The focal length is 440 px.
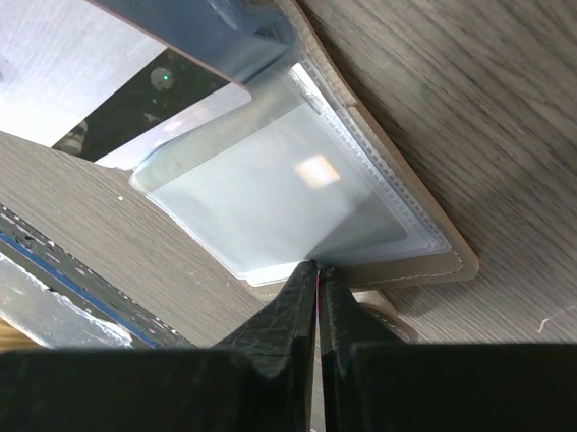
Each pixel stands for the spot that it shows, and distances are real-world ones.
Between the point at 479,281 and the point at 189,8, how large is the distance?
0.098 m

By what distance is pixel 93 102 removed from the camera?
4.17 inches

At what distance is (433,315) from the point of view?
142 mm

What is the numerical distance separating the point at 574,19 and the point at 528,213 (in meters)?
0.044

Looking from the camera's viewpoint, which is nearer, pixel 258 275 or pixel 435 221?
pixel 435 221

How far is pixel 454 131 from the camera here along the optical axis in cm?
9.1

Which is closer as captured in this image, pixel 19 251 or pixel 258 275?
pixel 258 275

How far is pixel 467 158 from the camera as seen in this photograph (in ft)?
0.308

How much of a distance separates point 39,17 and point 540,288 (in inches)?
4.87

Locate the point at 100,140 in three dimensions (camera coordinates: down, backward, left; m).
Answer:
(-0.021, -0.130, 0.053)

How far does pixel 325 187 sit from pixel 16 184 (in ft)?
0.707

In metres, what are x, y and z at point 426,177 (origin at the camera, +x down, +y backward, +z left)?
(-0.009, -0.103, -0.033)

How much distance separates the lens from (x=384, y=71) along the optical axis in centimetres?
9.0

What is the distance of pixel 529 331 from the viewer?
0.124 metres

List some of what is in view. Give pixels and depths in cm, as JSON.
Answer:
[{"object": "card", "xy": [32, 61], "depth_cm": 9.1}, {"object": "pale pockets", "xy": [306, 194], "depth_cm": 12.0}]

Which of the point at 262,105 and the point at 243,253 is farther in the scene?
the point at 243,253

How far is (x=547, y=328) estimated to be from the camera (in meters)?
0.118

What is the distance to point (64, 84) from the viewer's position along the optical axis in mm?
98
